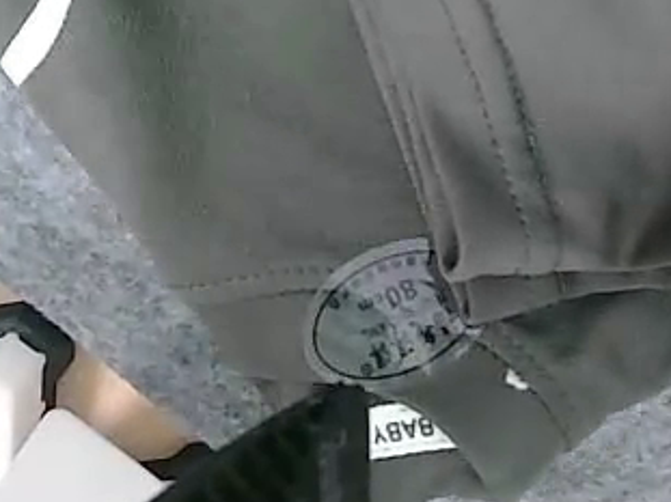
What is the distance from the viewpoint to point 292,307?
7.40 inches

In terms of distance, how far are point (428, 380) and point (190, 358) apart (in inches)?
2.55

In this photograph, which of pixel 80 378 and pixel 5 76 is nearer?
pixel 5 76

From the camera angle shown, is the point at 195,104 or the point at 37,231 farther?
the point at 37,231

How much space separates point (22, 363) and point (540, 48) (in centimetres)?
13.7

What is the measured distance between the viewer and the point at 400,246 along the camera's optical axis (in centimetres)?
18.2

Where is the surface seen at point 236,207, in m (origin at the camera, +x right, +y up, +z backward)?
(-0.019, 0.008, -0.189)

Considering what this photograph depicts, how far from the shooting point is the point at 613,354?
0.179 metres

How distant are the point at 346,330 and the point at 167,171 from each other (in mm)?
46

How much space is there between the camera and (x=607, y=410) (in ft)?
0.605

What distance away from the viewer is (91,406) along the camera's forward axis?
0.799ft

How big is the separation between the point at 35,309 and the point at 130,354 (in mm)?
23

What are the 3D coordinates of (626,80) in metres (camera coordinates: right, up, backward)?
(0.049, 0.029, -0.161)

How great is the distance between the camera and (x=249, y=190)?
0.188 m

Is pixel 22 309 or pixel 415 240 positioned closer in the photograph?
pixel 415 240

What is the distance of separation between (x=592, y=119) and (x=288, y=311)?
0.222 feet

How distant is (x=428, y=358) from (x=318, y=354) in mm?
21

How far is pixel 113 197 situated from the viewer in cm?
19.6

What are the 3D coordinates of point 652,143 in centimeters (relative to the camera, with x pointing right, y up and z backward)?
(5.5, 1.9, -16.4)

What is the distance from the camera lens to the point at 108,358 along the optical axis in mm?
226

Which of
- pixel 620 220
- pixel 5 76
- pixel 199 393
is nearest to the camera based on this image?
pixel 620 220

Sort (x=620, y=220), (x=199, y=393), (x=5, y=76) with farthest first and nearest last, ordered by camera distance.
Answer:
1. (x=199, y=393)
2. (x=5, y=76)
3. (x=620, y=220)

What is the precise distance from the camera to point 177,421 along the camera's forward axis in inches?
9.16
